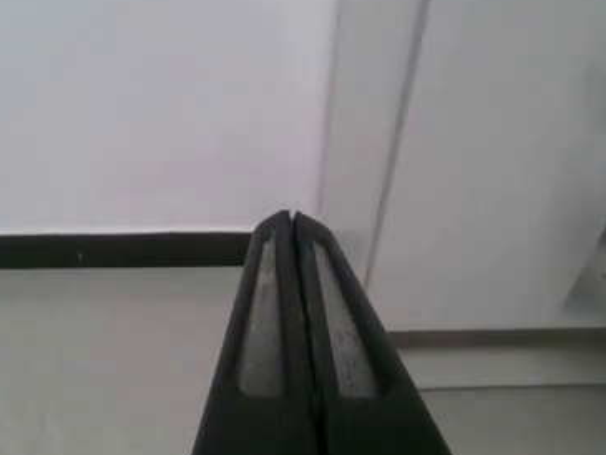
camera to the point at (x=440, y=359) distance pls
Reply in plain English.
62 cm from the camera.
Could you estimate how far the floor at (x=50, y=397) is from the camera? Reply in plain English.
55 cm, roughly.
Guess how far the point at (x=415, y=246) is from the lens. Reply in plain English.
46 cm or so.
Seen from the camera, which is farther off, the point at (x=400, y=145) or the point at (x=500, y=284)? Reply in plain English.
The point at (x=500, y=284) is deeper.
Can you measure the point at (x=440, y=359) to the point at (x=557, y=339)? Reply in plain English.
Best guess: 15 cm.
